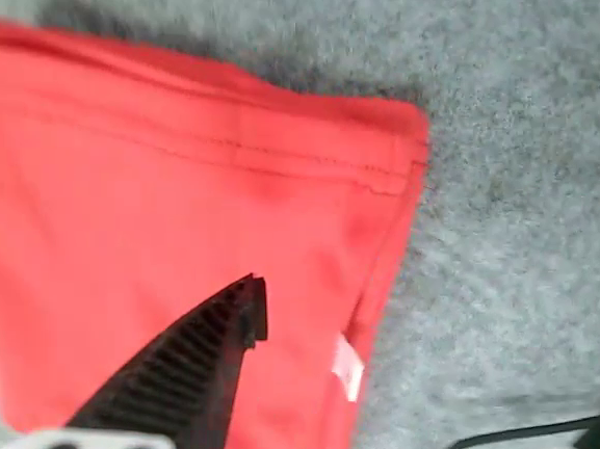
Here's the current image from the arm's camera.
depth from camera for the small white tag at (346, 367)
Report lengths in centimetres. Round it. Approximately 19 cm.
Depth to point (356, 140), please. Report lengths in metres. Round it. Approximately 0.15 m.
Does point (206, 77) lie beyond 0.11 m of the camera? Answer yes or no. Yes.
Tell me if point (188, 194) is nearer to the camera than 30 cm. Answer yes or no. Yes.
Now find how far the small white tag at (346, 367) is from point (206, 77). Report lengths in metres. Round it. Approximately 0.12 m.
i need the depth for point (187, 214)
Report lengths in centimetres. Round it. Approximately 17 cm.
